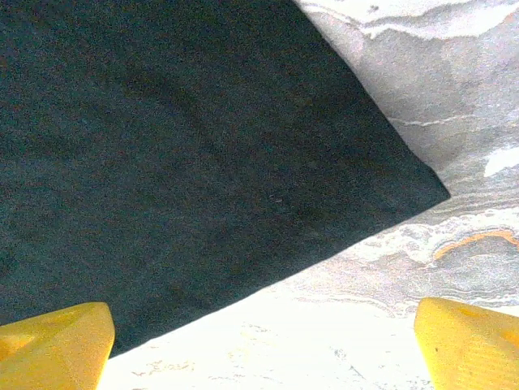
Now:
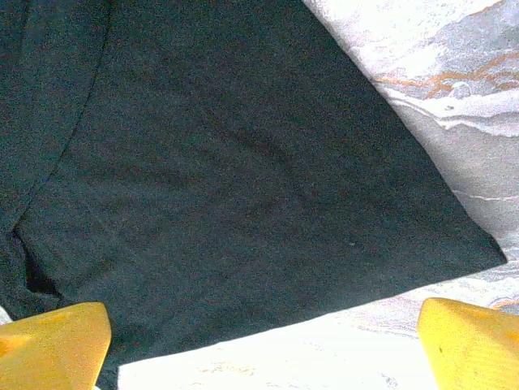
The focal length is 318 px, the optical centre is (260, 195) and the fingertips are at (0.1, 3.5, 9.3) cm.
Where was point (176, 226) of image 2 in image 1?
[75, 207]
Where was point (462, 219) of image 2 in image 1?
[400, 153]
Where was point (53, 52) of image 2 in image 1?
out of view
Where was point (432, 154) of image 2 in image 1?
[359, 74]
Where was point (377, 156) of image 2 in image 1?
[295, 84]
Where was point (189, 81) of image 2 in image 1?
[53, 10]
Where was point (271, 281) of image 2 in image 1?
[194, 260]
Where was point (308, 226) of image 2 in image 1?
[226, 185]
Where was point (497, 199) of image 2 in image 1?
[435, 123]
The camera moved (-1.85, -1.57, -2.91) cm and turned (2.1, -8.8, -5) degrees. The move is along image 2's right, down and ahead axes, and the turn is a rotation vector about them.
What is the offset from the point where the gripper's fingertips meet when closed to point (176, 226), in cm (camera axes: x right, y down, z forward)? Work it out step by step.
Match in image 1: (75, 207)
Lens distortion: small
Without the rotation = (75, 207) rotated by (-2.1, 8.8, 5) degrees = (134, 204)
Parallax in x = 134 - 176 = -42 px
Pixels from centre = 134 - 260 = -126 px
Depth = (focal length * move right - pixels from centre * move ahead) / parallax = (318 * (-1.85) - (-126) * (-2.91)) / (-42) = (-588.3 - 366.66) / (-42) = -954.96 / (-42) = 22.7 cm
Right of the camera = (x - centre x) * depth / focal length = (176 - 260) * 22.7 / 318 = -6.0 cm
Down from the camera = (y - centre y) * depth / focal length = (226 - 195) * 22.7 / 318 = 2.2 cm
Offset = (right, down, depth) - fingertips = (-6.0, 2.2, 22.7) - (0.1, 3.5, 9.3) = (-6.1, -1.3, 13.4) cm
Between the fingers? no
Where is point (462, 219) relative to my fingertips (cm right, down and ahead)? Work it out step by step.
Match in image 1: (400, 153)
Lens distortion: small
Without the rotation = (400, 153) rotated by (-2.1, 8.8, 5) degrees = (465, 177)
Parallax in y = 177 - 219 = -42 px
Pixels from centre = 177 - 195 = -18 px
Depth = (focal length * move down - pixels from centre * move ahead) / parallax = (318 * (-1.57) - (-18) * (-2.91)) / (-42) = (-499.26 - 52.38) / (-42) = -551.64 / (-42) = 13.1 cm
Right of the camera = (x - centre x) * depth / focal length = (462 - 260) * 13.1 / 318 = 8.3 cm
Down from the camera = (y - centre y) * depth / focal length = (219 - 195) * 13.1 / 318 = 1.0 cm
Offset = (right, down, depth) - fingertips = (8.3, 1.0, 13.1) - (0.1, 3.5, 9.3) = (8.2, -2.5, 3.8) cm
Between the fingers? no
